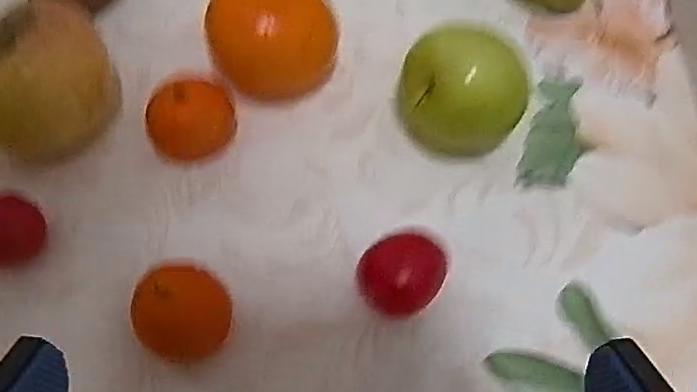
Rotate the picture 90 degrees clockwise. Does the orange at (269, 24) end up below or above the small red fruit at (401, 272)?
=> above
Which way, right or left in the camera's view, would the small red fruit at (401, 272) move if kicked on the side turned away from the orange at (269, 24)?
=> left
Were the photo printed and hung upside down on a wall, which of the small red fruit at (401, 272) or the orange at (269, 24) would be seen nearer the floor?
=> the orange
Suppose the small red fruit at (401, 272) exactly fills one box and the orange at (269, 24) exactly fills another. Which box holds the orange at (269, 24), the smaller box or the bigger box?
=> the bigger box
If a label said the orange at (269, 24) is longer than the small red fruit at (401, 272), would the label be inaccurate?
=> no
